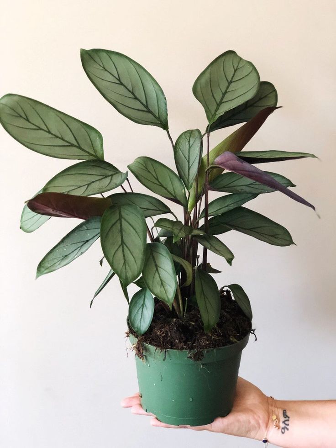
[INFO] the plant pot rim tip-to-tip length: 5.1 inches.
[INFO] deeper of the plant stem located at [206, 203] and the beaded bracelet located at [272, 419]: The beaded bracelet.
[INFO] approx. length of the beaded bracelet located at [272, 419]: 2.7 inches.
